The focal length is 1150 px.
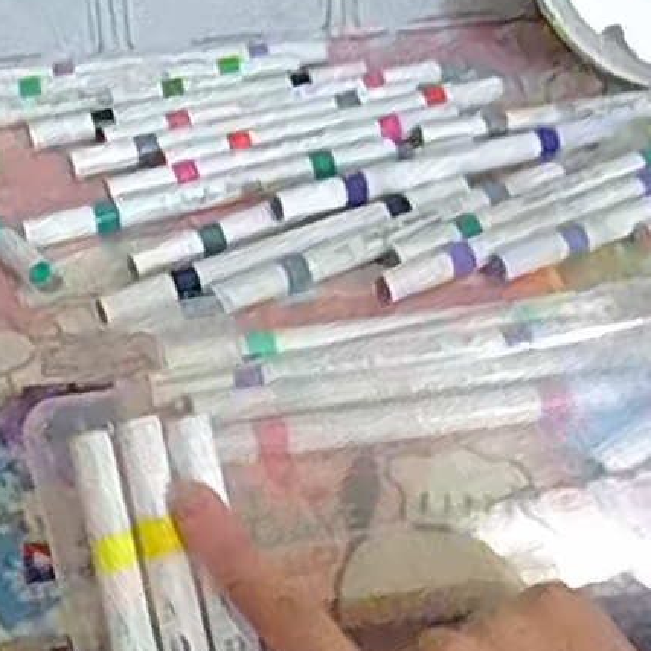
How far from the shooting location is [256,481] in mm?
369

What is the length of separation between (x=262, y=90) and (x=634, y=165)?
0.170m

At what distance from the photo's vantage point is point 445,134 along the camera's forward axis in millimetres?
519

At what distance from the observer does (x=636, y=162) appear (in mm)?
501

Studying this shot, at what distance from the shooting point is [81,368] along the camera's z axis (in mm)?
408

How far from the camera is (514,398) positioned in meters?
0.394

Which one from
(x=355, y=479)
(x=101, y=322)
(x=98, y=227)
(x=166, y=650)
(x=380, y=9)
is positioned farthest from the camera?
(x=380, y=9)

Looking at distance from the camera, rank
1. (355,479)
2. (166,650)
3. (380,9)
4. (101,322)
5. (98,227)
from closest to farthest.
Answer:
(166,650) → (355,479) → (101,322) → (98,227) → (380,9)

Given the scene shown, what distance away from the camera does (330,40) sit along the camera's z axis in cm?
60.2

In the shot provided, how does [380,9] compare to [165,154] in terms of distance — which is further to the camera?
[380,9]

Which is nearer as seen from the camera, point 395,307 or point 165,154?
point 395,307

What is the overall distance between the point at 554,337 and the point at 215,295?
123 mm

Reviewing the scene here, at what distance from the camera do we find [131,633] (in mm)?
317

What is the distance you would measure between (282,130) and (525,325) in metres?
0.159

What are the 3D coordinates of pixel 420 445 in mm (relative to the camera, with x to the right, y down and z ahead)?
(31, 40, 385)

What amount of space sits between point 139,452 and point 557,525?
5.34 inches

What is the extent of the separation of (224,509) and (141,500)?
0.024m

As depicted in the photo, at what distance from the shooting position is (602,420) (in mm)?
390

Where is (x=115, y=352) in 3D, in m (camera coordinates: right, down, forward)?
(-0.077, 0.010, 0.411)

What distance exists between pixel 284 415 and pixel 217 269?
0.263ft

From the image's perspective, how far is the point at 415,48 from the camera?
0.611 metres

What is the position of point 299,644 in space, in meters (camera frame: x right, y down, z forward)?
(-0.007, 0.083, 0.296)

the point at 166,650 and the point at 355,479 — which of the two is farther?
the point at 355,479
